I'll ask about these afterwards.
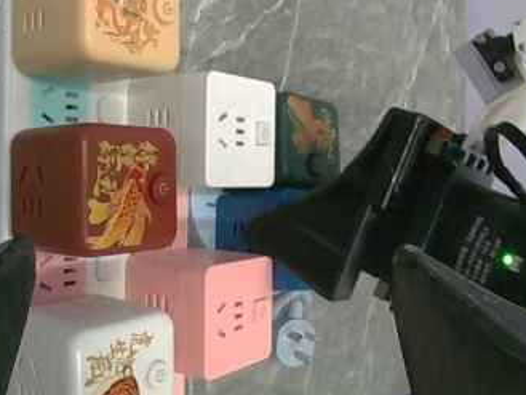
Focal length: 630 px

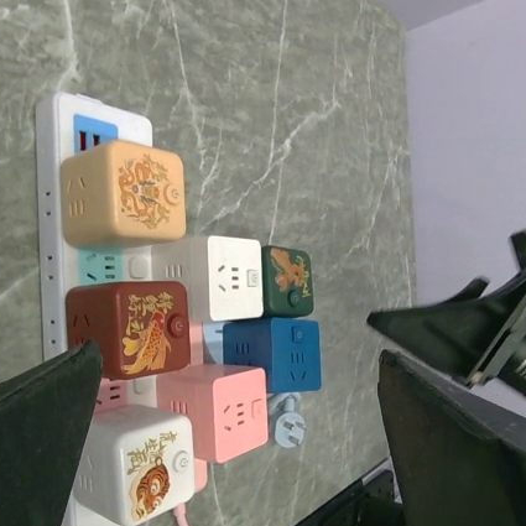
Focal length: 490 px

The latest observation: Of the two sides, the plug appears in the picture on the left.
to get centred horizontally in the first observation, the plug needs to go right.
